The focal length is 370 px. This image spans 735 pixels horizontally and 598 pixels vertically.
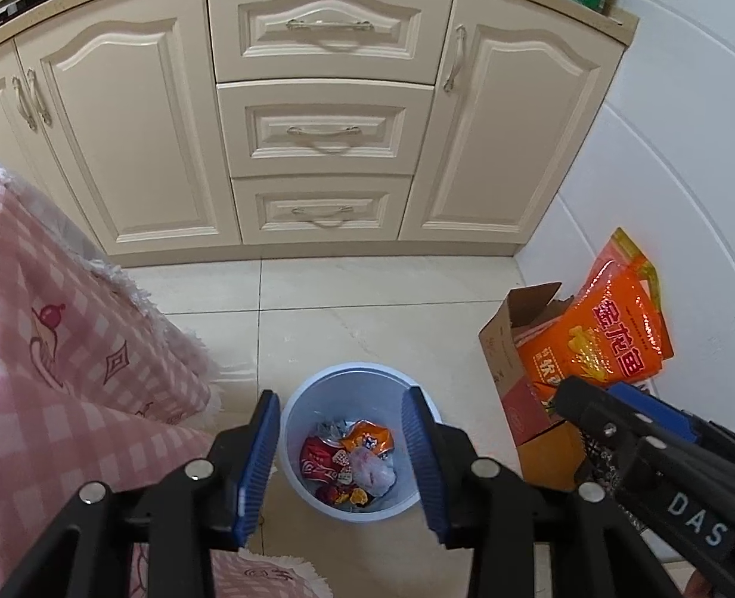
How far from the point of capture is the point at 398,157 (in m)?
0.743

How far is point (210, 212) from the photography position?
0.795 metres

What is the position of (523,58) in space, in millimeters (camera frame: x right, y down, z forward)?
(310, -463, 552)

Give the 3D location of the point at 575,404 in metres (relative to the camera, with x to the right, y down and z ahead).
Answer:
(0.083, 0.041, 0.124)

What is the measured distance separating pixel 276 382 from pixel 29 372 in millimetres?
742

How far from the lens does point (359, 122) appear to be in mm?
658

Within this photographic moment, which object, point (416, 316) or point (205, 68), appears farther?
point (416, 316)

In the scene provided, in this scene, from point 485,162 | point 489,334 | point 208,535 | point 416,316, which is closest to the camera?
point 208,535

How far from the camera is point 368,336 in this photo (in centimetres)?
90.6

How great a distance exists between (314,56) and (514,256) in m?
0.856

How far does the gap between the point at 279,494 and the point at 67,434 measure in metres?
0.680

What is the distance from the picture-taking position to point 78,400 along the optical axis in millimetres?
108

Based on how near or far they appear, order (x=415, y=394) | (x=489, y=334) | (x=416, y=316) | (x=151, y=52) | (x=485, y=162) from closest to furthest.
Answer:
(x=415, y=394) → (x=151, y=52) → (x=485, y=162) → (x=489, y=334) → (x=416, y=316)

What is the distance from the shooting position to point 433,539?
650mm

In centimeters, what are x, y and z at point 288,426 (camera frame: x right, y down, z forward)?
(-11.6, 18.9, 51.2)

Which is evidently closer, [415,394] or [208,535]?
[208,535]

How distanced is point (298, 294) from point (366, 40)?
636mm

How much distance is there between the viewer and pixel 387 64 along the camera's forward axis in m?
0.561

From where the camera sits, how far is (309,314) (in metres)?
0.919

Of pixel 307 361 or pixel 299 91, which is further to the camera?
pixel 307 361

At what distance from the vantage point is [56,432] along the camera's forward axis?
8.7 centimetres

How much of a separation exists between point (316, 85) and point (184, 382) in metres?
0.543

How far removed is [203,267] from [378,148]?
0.580 meters
